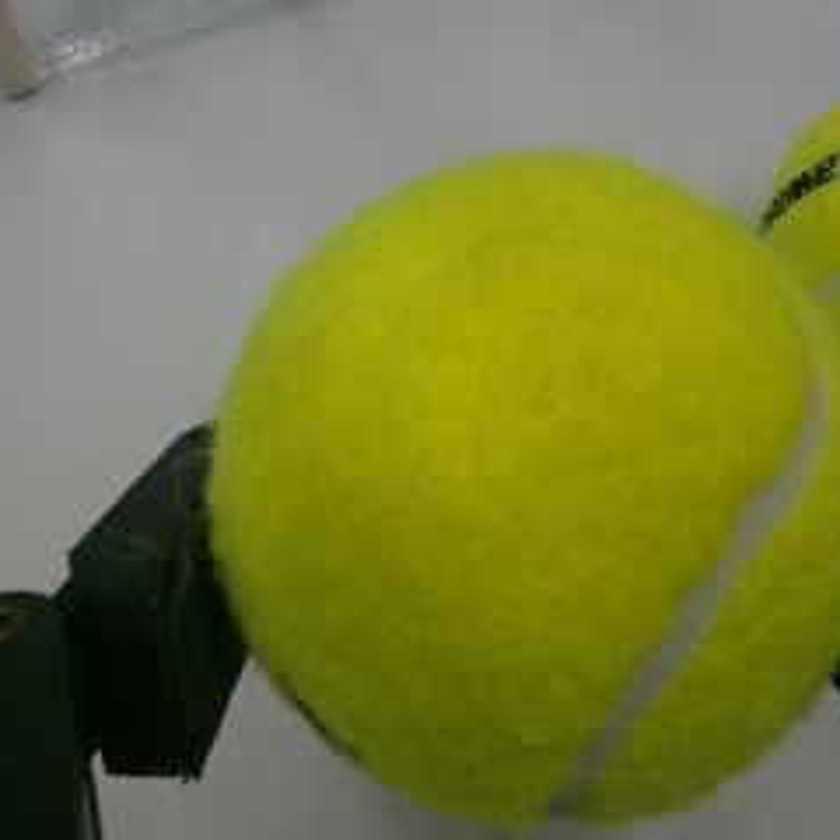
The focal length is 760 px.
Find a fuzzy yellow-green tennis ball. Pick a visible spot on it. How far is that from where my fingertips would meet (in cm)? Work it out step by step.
Where the fingertips would meet: at (510, 463), depth ≈ 11.2 cm
Fuzzy yellow-green tennis ball: at (547, 481), depth ≈ 5.3 cm
Ahead = object depth - fingertip depth = 5.3 - 11.2 = -5.9 cm
Right of the fingertips ≈ -0.2 cm
Down from the fingertips ≈ -0.2 cm
Straight-line distance = sqrt(ahead^2 + right^2 + down^2) = sqrt((-5.9)^2 + (-0.2)^2 + (-0.2)^2) = 5.9 cm
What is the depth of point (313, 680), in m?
0.06
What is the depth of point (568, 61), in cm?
22.7
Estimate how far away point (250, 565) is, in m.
0.06
